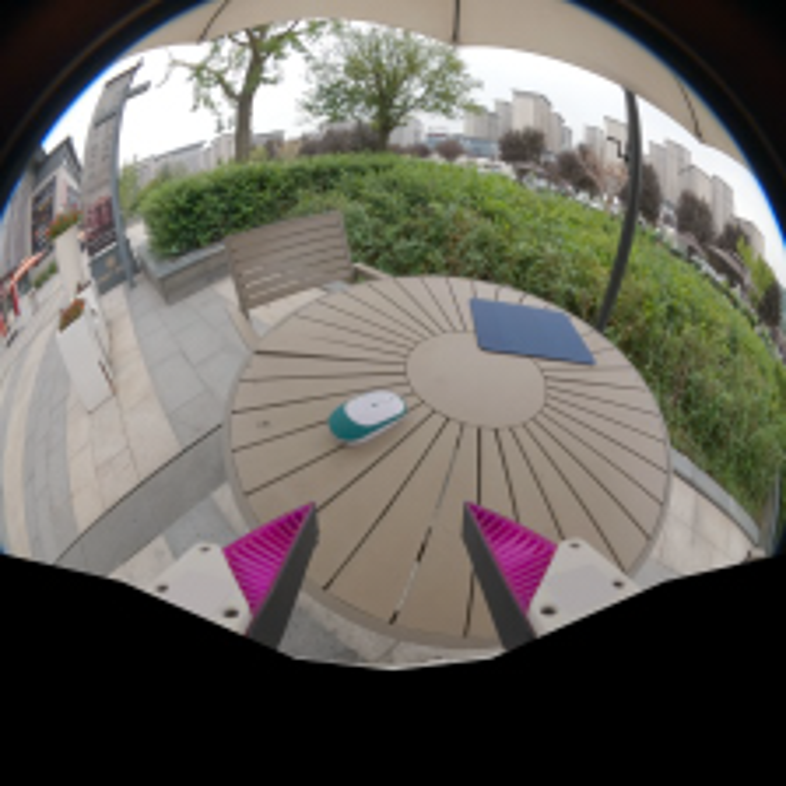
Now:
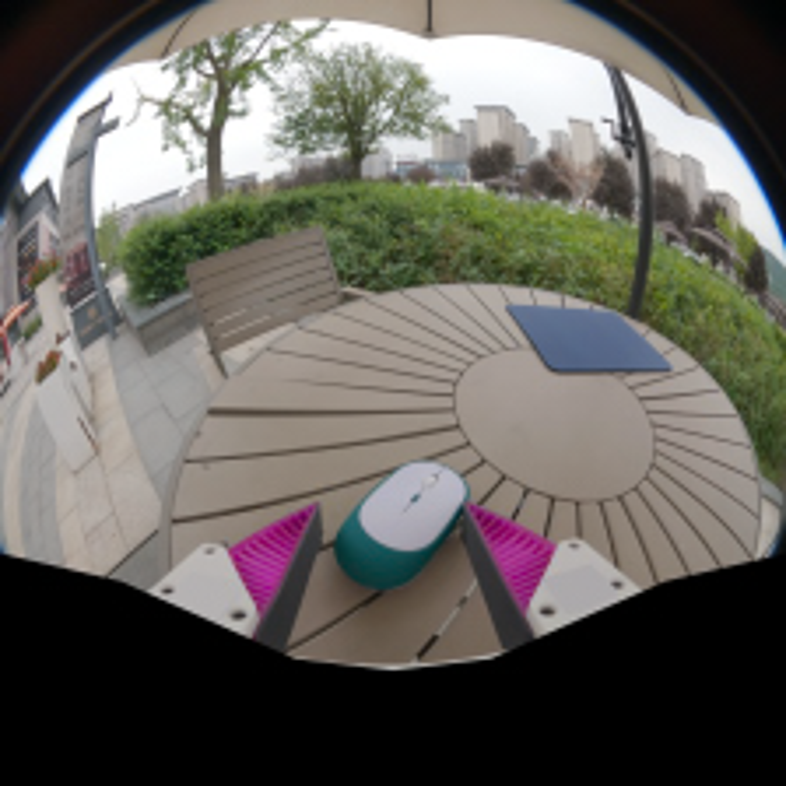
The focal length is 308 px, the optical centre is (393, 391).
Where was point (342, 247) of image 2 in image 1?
[360, 219]
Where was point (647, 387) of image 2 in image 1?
[560, 373]
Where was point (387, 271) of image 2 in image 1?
[399, 246]
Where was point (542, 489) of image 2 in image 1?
[443, 413]
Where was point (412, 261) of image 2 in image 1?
[423, 240]
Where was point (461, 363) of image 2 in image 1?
[420, 337]
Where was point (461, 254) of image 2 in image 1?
[468, 239]
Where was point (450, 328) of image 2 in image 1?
[421, 311]
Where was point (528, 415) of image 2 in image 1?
[450, 373]
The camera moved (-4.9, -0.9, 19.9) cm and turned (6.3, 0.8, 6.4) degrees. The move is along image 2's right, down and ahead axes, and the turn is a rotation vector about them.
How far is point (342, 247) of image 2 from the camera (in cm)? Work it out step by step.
In image 1: (360, 219)
Lens distortion: too large to triangulate
Depth ≈ 214.4 cm
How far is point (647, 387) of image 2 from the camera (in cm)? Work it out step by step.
In image 1: (560, 373)
Lens distortion: too large to triangulate
Depth ≈ 29.9 cm
